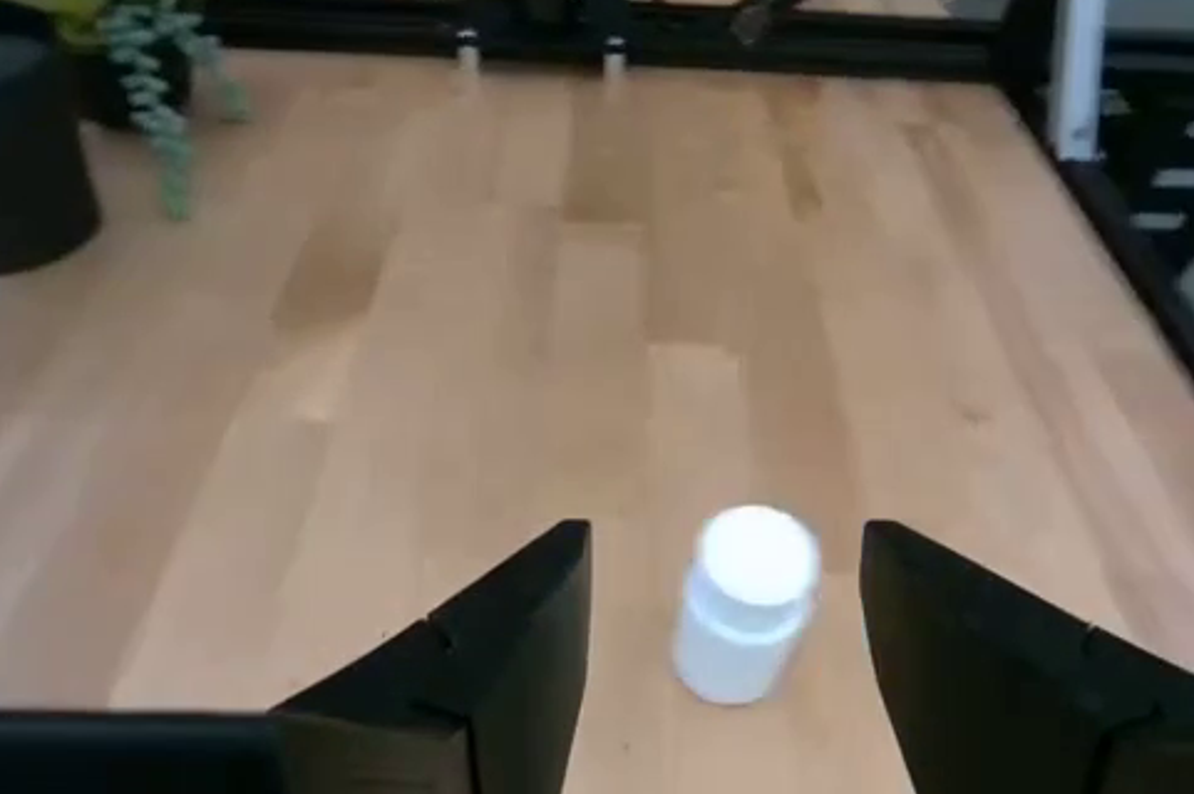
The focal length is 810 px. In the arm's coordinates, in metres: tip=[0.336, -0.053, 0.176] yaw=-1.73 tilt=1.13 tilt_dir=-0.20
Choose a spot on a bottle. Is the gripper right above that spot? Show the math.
Bottle: at (745, 614)
Spot straight below the gripper: below the picture
Gap right in the picture ≈ 0.033 m
Gap up in the picture ≈ 0.061 m
Picture right, in the arm's axes = (cos(yaw), sin(yaw)) = (cos(-1.73), sin(-1.73)) = (-0.159, -0.987)
Picture up, in the arm's axes = (-sin(yaw), cos(yaw)) = (0.987, -0.159)
Move = gap right × picture right + gap up × picture up = 0.033 × (-0.159, -0.987) + 0.061 × (0.987, -0.159) = (0.055, -0.042) m
Target = tip + move = (0.336, -0.053) + (0.055, -0.042) = (0.391, -0.095) m
Distance to move = √(0.055² + (-0.042)²) = 0.069 m
Lined up (within 0.02 m)? 0.069 ≥ 0.02, so no
